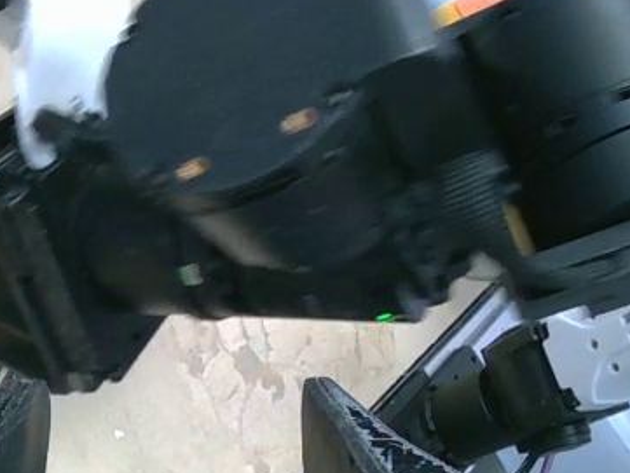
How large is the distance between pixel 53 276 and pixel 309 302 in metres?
0.081

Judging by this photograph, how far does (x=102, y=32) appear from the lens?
0.694 feet

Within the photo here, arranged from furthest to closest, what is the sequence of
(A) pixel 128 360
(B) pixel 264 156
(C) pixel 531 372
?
(C) pixel 531 372
(A) pixel 128 360
(B) pixel 264 156

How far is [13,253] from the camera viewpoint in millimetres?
227

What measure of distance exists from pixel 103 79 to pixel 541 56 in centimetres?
8.8

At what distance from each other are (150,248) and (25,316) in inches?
2.26

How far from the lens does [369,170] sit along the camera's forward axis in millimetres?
154

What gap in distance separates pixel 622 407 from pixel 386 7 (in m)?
0.455

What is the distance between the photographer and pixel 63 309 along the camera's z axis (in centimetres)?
23.2

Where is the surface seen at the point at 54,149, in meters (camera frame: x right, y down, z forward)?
(-0.078, -0.026, 0.216)

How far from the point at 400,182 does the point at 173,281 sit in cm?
8.5

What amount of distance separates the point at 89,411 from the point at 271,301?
0.827 ft

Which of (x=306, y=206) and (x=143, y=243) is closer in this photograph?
(x=306, y=206)

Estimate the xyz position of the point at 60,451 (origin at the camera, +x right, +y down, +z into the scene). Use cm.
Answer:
(-14.2, 12.0, 39.8)

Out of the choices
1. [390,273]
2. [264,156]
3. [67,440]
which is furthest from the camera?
[67,440]

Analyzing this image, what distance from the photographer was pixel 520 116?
16.0 cm

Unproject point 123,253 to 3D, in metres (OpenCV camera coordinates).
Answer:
(-0.059, 0.005, 0.224)

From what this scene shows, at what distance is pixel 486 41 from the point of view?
0.525ft

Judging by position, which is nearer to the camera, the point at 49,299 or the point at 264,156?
the point at 264,156

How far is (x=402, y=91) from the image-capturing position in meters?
0.140

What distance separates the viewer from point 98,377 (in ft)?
0.824

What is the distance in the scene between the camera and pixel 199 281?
218 mm

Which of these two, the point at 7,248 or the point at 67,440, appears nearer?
the point at 7,248
